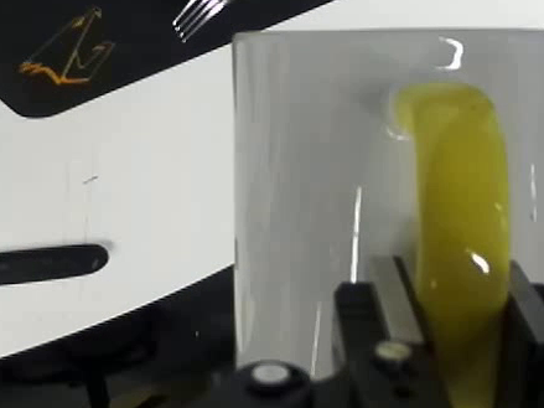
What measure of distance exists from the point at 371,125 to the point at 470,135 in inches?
1.08

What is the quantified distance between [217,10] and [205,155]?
0.176 meters

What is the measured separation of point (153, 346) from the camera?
3.268m

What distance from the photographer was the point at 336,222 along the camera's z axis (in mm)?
178

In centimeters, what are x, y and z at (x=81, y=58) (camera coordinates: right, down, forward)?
(-10.9, -8.3, 48.7)

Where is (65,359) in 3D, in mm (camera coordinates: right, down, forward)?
(-765, 574, 3137)

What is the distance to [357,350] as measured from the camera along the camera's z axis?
12.9 cm

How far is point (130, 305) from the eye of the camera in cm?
88.2

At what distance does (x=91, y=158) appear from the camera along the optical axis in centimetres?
59.2

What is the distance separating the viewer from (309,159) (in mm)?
177

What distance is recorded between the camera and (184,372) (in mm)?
3662

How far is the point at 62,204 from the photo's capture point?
0.639m

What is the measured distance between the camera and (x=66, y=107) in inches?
20.62

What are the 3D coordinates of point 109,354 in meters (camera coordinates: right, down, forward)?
(-0.610, 0.565, 3.189)

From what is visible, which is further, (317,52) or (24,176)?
(24,176)

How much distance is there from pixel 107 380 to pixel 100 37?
293.7 cm

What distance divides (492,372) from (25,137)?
0.446 m

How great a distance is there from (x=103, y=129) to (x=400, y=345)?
0.459 meters

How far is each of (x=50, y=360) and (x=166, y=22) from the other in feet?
9.218
